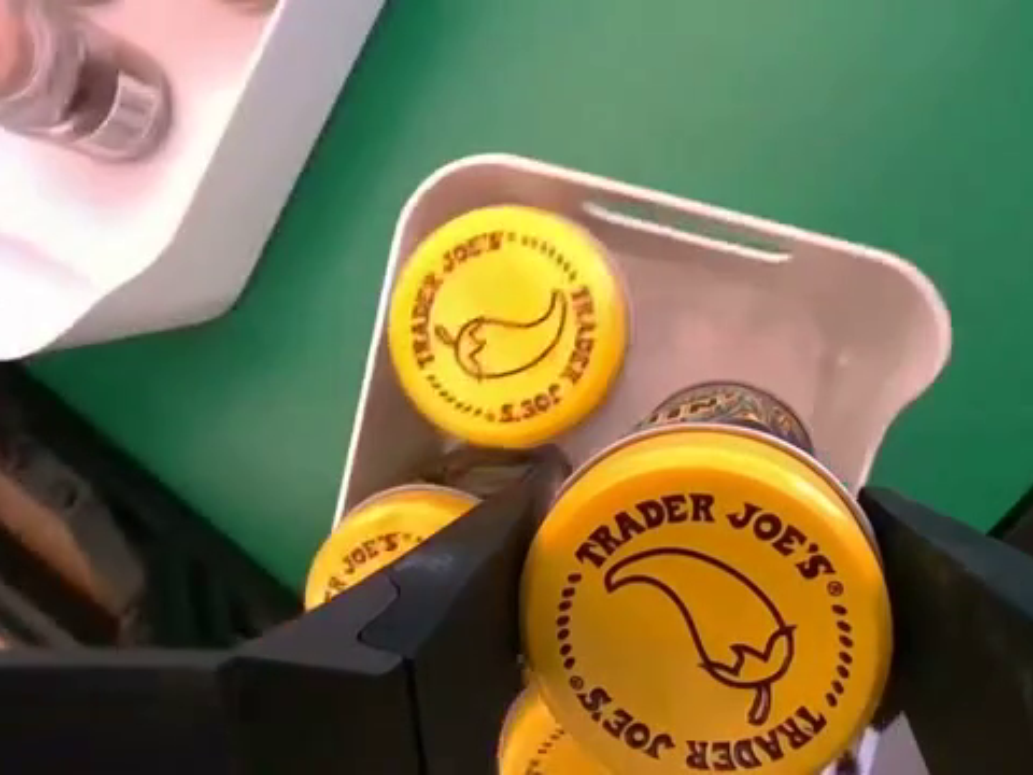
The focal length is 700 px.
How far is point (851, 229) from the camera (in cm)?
24.3
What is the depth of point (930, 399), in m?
0.249
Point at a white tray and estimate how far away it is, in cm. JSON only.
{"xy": [106, 250], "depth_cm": 24.6}
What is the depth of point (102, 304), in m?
0.179
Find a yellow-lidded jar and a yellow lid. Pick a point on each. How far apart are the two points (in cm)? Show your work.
Yellow-lidded jar: pixel (407, 513), depth ≈ 14.4 cm
Yellow lid: pixel (508, 302), depth ≈ 13.6 cm
Difference across the image ≈ 4.8 cm
Depth difference = 14.4 - 13.6 = 0.8 cm
Straight-line distance = √(difference across the image² + depth difference²) = √(4.8² + 0.8²) = 4.9 cm
